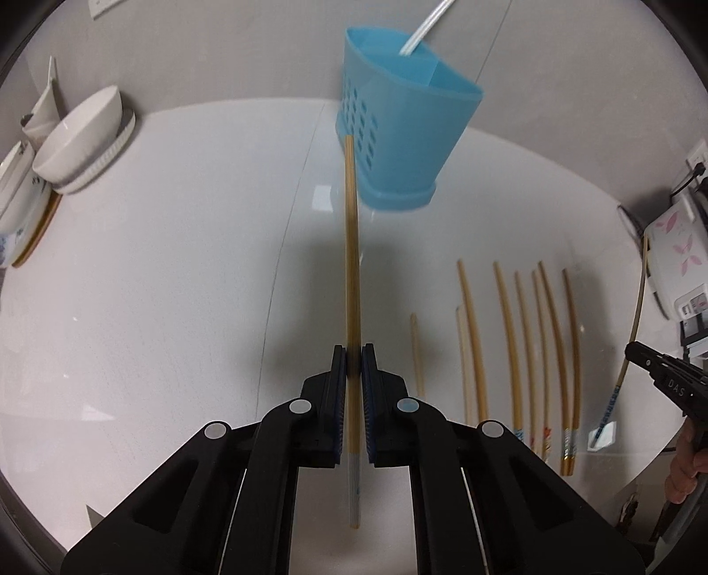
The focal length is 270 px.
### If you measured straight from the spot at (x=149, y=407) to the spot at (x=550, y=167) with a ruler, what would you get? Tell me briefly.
I get 61.0 cm.

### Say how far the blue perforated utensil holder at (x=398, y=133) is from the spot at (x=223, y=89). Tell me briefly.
The distance is about 30.5 cm.

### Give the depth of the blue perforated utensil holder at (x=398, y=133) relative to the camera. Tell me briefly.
16.7 cm from the camera.

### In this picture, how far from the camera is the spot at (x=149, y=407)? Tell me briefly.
Looks like 16.2 cm.

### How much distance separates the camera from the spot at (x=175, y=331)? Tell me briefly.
It's 18.8 cm away.

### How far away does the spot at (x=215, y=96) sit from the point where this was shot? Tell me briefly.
28.8 cm or so.

